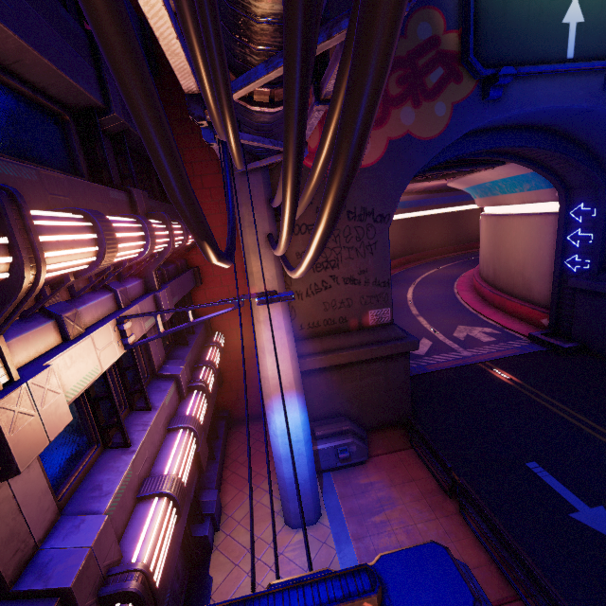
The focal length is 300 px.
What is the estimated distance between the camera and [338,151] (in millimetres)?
1729

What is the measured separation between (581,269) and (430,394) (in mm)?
11842

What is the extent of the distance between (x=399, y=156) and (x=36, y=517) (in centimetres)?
1262

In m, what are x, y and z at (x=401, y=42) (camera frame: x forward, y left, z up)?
(10.07, -3.26, 8.67)

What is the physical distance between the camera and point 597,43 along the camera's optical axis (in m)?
10.4

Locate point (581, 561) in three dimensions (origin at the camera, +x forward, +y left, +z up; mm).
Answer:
(7703, -7089, -6584)

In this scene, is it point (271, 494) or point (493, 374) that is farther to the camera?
point (493, 374)

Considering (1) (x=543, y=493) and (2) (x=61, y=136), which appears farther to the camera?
(1) (x=543, y=493)

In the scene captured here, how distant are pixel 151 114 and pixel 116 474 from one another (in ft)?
18.5

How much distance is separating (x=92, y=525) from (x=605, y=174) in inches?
908

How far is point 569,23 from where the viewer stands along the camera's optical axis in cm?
1012

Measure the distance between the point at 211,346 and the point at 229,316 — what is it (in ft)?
6.31

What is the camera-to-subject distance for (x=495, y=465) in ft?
35.4

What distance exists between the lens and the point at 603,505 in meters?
9.00

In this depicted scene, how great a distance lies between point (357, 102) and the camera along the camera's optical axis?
56.2 inches

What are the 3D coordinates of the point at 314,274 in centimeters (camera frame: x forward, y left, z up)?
(1148, -45, 109)

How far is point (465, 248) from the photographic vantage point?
5803 cm

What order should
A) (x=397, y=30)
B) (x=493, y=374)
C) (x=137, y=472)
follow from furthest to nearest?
1. (x=493, y=374)
2. (x=137, y=472)
3. (x=397, y=30)

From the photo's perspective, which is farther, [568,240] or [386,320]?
[568,240]

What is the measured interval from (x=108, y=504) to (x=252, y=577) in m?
3.23

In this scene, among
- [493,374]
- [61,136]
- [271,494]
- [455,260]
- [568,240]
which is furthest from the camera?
[455,260]

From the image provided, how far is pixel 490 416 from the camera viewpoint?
13.3 meters

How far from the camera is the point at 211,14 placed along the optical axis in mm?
1651
